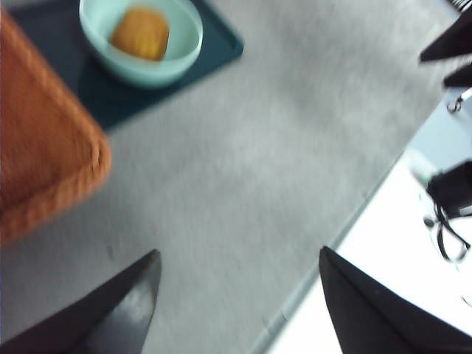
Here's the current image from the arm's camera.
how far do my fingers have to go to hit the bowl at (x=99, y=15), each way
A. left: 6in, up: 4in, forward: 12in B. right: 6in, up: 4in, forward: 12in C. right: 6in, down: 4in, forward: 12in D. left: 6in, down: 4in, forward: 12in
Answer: A. left: 6in, up: 4in, forward: 12in
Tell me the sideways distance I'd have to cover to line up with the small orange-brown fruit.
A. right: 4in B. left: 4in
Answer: B. left: 4in
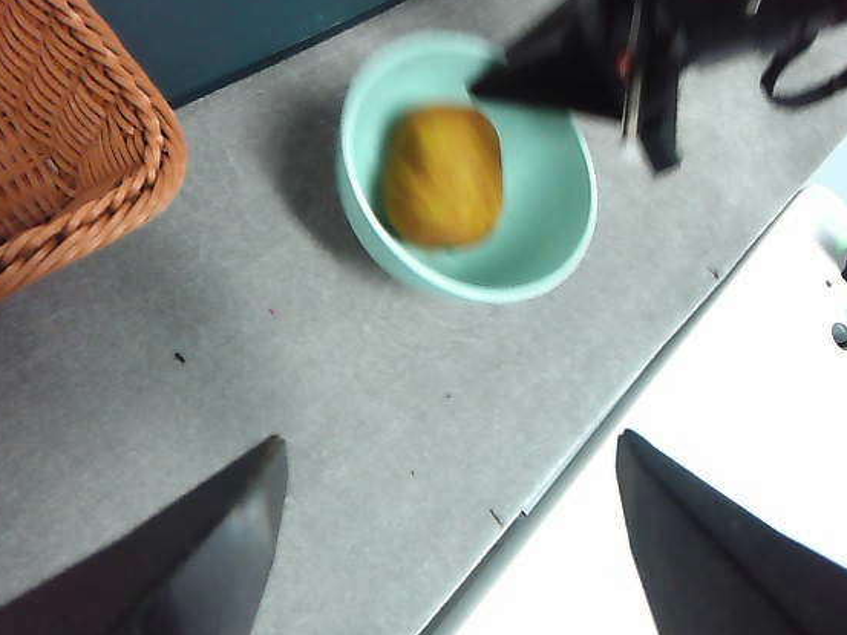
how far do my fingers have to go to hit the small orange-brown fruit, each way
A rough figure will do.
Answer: Left: 0in, up: 0in, forward: 8in.
